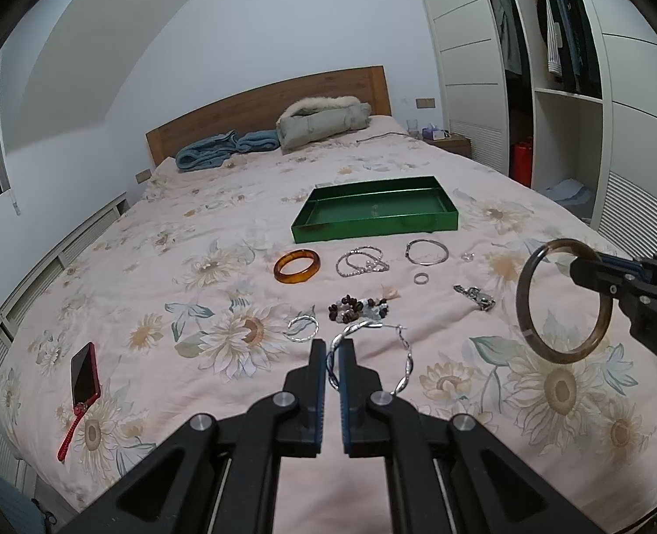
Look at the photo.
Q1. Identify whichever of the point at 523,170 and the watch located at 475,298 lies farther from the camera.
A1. the point at 523,170

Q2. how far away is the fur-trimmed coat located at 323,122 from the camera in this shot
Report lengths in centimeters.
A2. 133.3 cm

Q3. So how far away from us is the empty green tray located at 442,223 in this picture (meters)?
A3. 0.432 m

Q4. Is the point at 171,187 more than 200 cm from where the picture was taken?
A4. no

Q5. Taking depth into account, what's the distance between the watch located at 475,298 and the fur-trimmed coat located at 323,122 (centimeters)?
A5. 134.4 cm

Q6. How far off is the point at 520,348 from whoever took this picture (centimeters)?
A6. 22.4 cm

